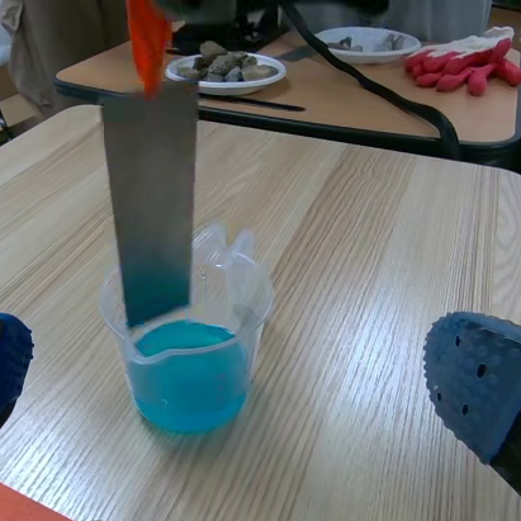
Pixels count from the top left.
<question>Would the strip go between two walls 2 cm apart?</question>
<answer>No.</answer>
